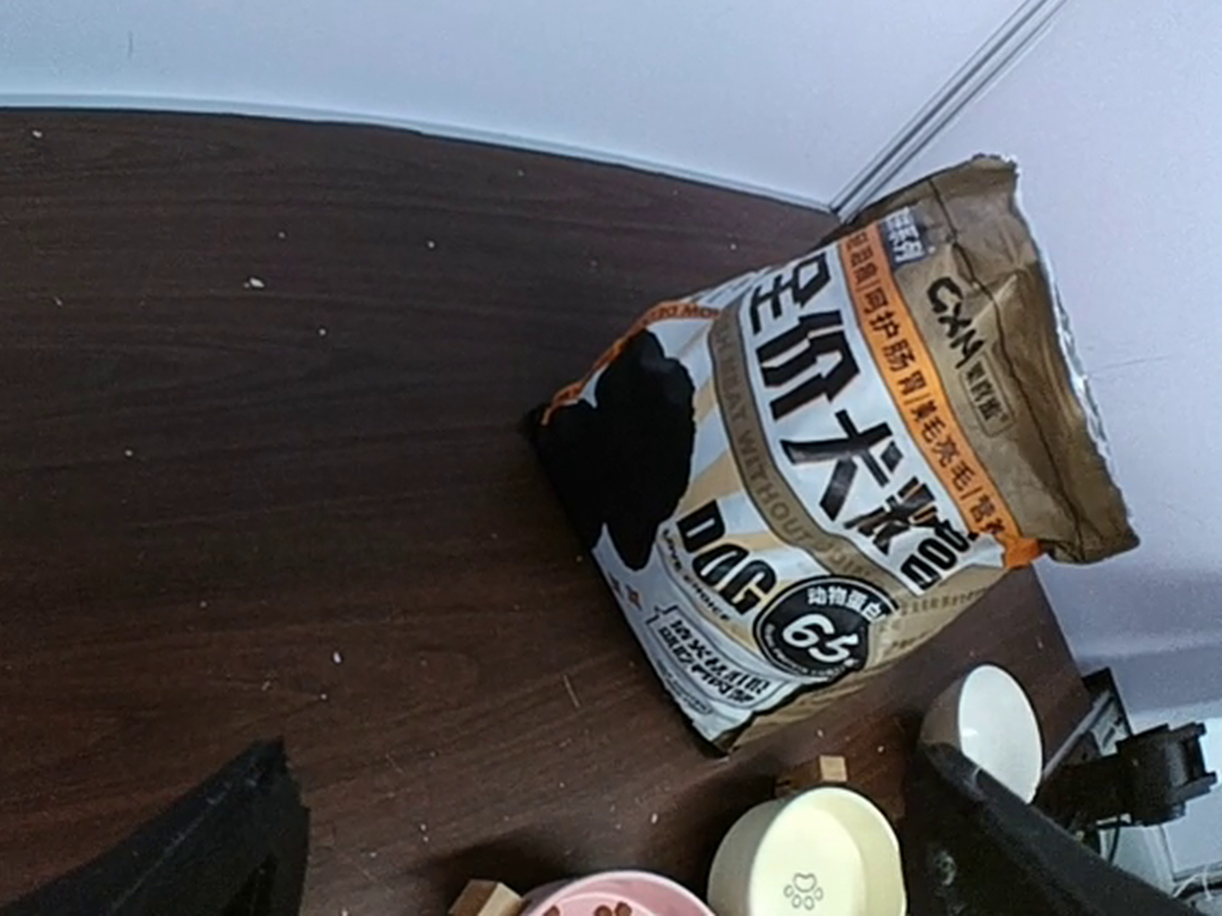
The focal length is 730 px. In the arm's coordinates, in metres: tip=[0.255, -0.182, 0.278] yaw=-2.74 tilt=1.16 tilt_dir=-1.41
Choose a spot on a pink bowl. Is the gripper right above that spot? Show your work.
Pink bowl: at (613, 893)
Where the gripper would land: (319, 851)
Error right in the image ≈ 0.137 m
Error up in the image ≈ -0.008 m
Image right, in the arm's axes = (cos(yaw), sin(yaw)) = (cos(-2.74), sin(-2.74)) = (-0.920, -0.391)
Image up, in the arm's axes = (-sin(yaw), cos(yaw)) = (0.391, -0.920)
Move = error right * image right + error up * image up = 0.137 * (-0.920, -0.391) + (-0.008) * (0.391, -0.920) = (-0.129, -0.046) m
New position = tip + move = (0.255, -0.182) + (-0.129, -0.046) = (0.126, -0.228) m
Length of the move = sqrt((-0.129)^2 + (-0.046)^2) = 0.137 m
Lined up (within 0.02 m)? 0.137 >= 0.02, so no
